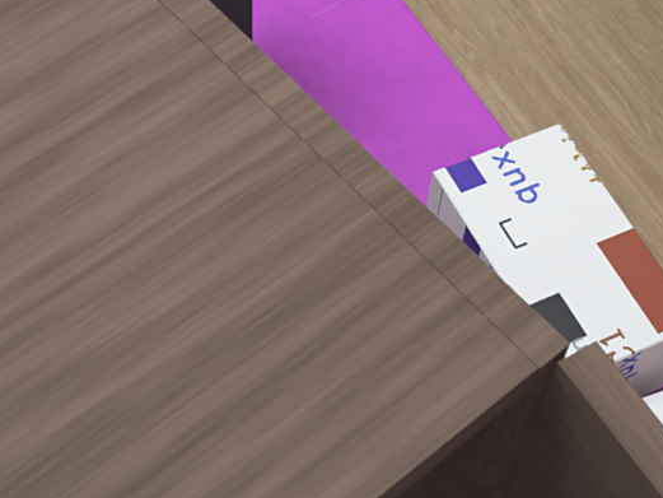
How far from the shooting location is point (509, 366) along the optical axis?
412mm

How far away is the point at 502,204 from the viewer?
0.705 m

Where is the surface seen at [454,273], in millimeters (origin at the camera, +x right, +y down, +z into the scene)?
(36, 7, 427)

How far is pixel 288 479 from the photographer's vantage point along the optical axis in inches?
15.34

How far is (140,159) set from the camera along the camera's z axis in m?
0.443

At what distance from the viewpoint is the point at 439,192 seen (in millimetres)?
715

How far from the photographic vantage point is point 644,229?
172.1cm

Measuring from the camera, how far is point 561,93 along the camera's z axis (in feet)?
5.989

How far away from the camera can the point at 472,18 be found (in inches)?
74.20

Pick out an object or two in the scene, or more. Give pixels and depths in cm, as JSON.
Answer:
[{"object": "box", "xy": [568, 252], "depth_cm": 69.2}]
